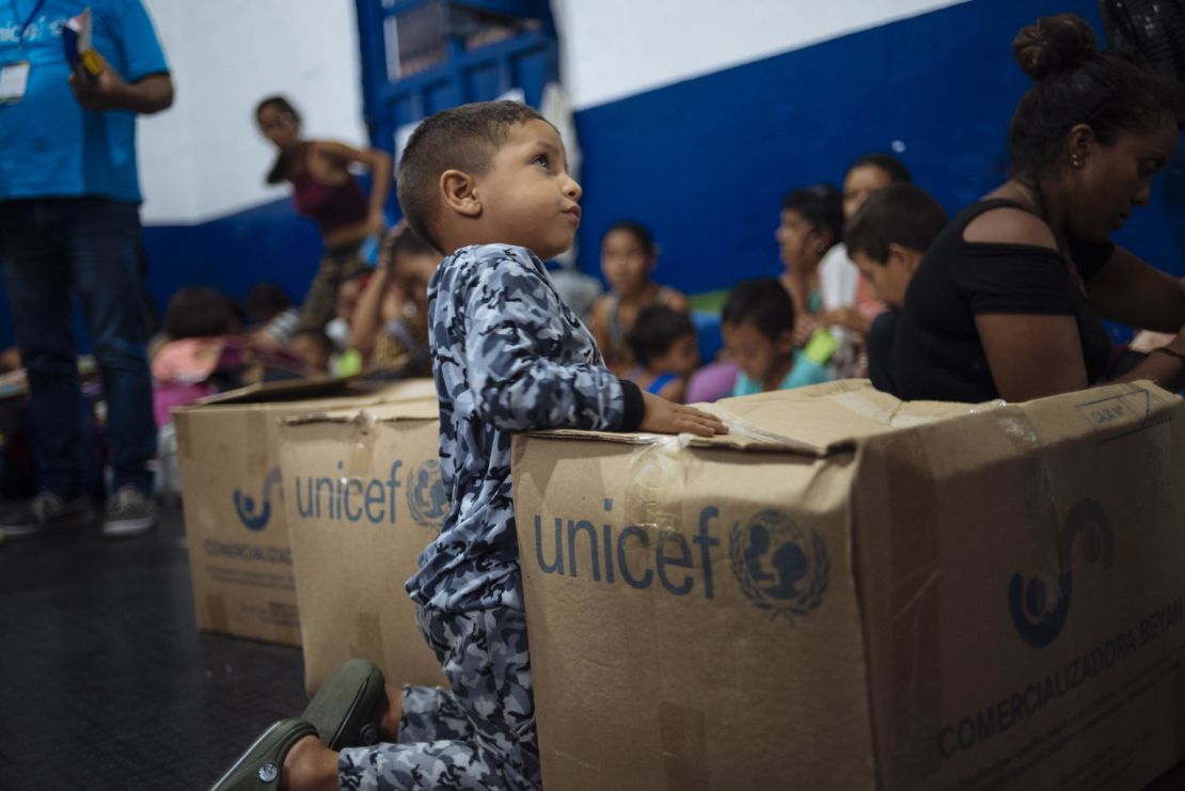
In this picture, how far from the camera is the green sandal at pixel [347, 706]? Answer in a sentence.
The green sandal at pixel [347, 706] lies at roughly 2.12 meters from the camera.

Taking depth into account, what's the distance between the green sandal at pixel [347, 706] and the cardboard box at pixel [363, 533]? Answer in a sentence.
Between the green sandal at pixel [347, 706] and the cardboard box at pixel [363, 533], the distance is 0.30 meters.

